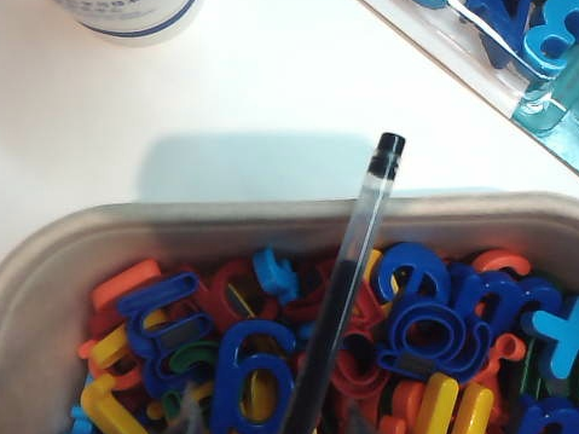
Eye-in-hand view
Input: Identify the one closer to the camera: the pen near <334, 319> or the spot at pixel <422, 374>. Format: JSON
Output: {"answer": "pen near <334, 319>"}
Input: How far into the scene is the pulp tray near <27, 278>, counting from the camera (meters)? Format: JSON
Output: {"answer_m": 0.150}
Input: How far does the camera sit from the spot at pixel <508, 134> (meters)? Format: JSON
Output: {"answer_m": 0.195}
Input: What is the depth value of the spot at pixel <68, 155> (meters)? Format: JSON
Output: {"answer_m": 0.201}
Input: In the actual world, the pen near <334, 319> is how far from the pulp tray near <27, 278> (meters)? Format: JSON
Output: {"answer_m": 0.082}
